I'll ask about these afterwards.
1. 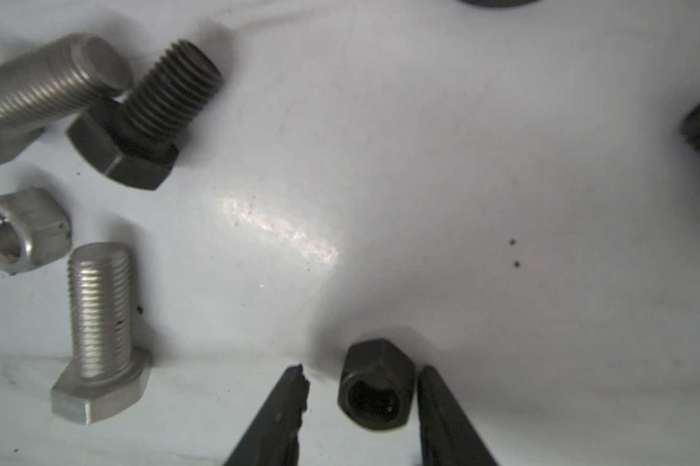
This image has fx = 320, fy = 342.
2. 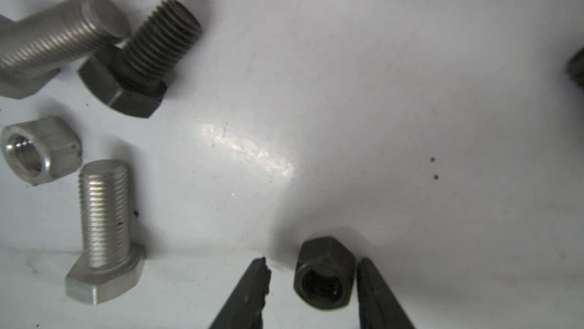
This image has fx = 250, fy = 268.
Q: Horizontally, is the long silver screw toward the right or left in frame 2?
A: Left
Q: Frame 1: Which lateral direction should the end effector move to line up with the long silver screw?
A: Left
